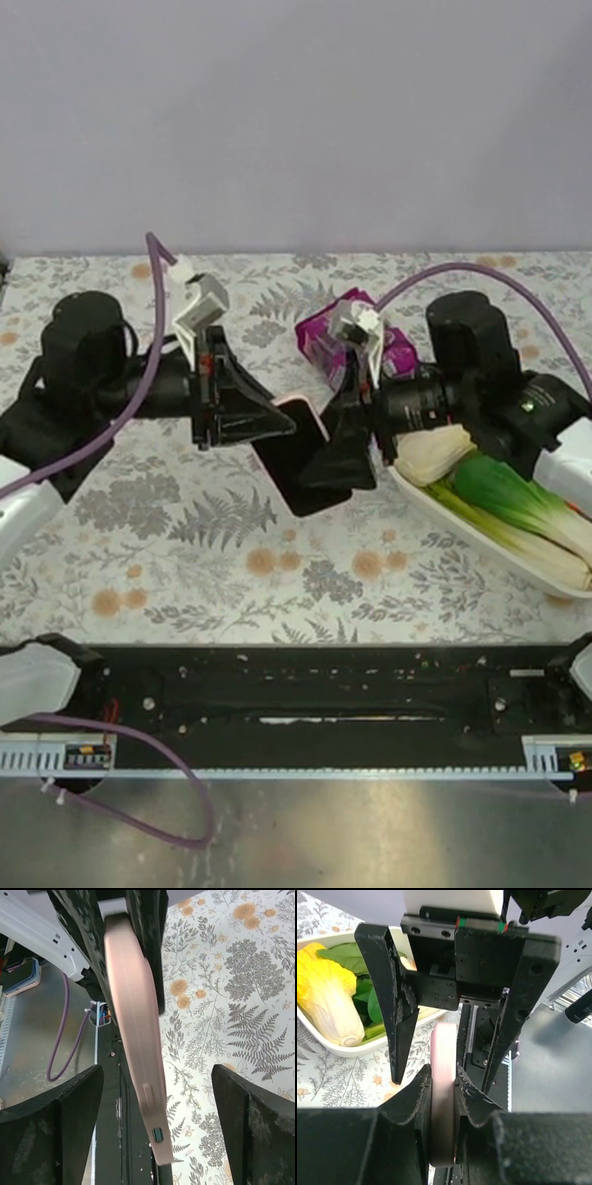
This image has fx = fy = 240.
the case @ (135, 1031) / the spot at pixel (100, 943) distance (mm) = 37
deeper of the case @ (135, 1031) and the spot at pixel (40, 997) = spot at pixel (40, 997)
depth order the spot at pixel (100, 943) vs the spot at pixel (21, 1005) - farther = spot at pixel (21, 1005)
